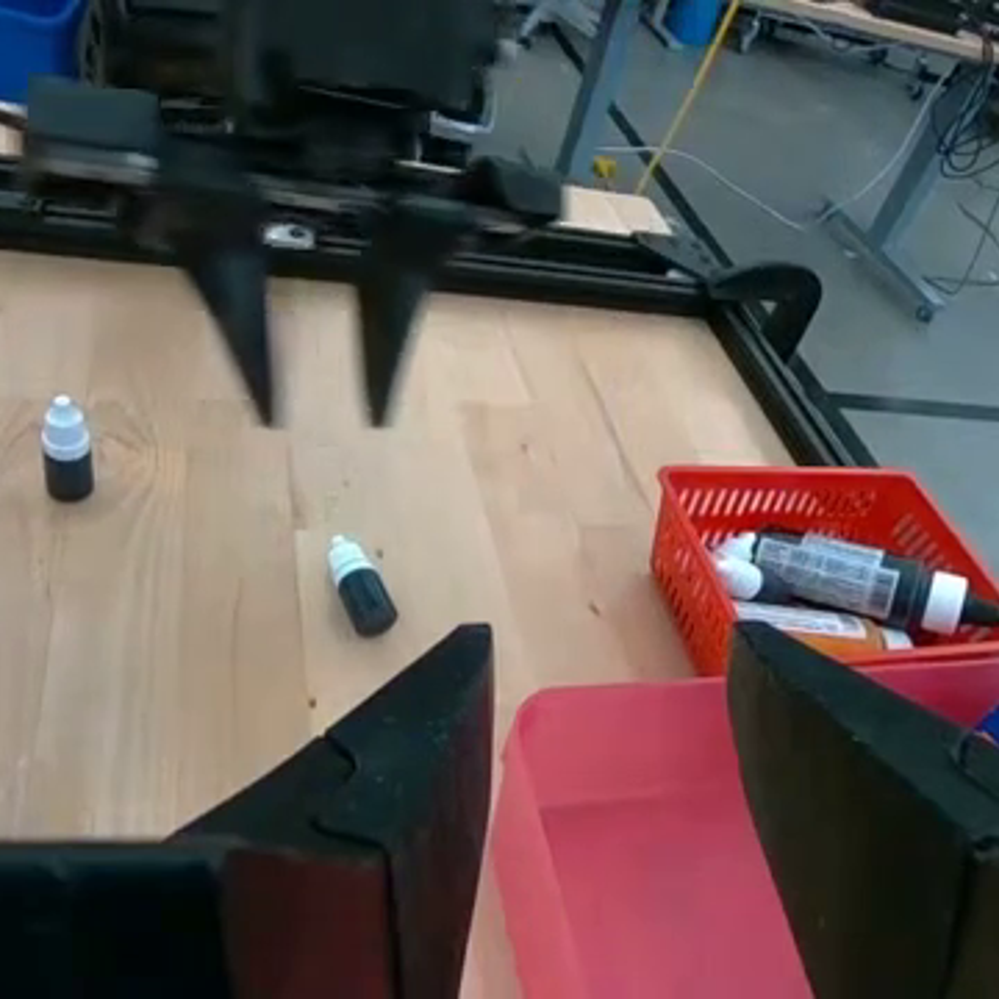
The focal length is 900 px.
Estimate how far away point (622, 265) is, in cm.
64.5
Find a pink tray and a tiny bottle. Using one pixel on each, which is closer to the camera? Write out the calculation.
Pink tray: at (642, 911), depth ≈ 31.8 cm
Tiny bottle: at (67, 470), depth ≈ 37.2 cm
Comparison: 31.8 < 37.2
Answer: pink tray
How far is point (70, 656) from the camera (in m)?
0.33
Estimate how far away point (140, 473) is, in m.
0.41
